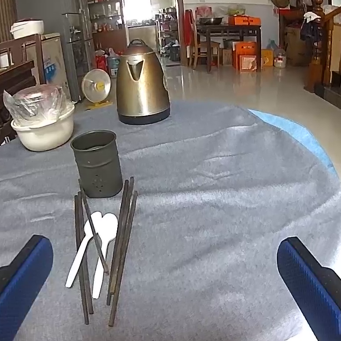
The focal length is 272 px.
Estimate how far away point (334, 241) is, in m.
0.292
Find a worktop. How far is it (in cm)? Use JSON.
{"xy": [224, 200], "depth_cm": 37.9}
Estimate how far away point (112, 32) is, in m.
3.980
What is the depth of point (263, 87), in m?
2.508
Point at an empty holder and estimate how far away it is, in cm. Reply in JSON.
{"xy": [97, 163], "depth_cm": 37.1}
